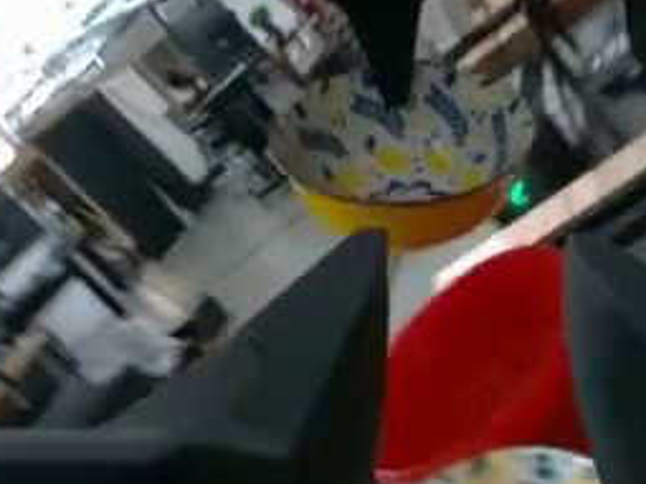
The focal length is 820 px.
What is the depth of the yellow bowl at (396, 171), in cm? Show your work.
True span ≈ 11.8 cm
Edges: (284, 171), (528, 147)
Apparent span = sqrt((528 - 284)^2 + (171 - 147)^2) = 245 px
Depth = focal length * true span / apparent span = 820 * 11.8 / 245 = 39.5 cm
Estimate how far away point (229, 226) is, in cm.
472.2
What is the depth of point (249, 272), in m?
4.68
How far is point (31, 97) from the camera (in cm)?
448.8
